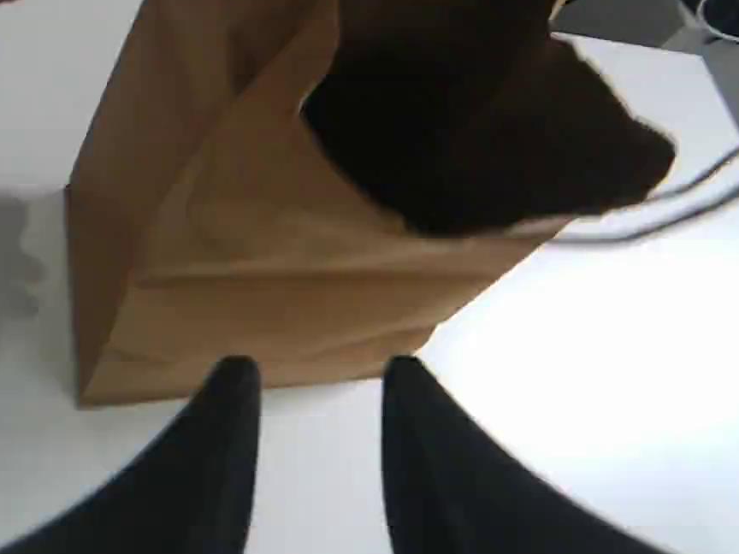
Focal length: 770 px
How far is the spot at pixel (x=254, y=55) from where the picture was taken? about 25.0 cm
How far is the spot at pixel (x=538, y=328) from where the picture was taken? about 59.6 cm
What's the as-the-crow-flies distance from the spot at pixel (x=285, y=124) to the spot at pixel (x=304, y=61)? about 2.1 cm
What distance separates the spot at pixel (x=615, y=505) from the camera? about 54.8 cm
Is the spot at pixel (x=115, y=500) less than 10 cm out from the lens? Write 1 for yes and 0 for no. 1
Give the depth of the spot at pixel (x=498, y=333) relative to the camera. about 57.5 cm
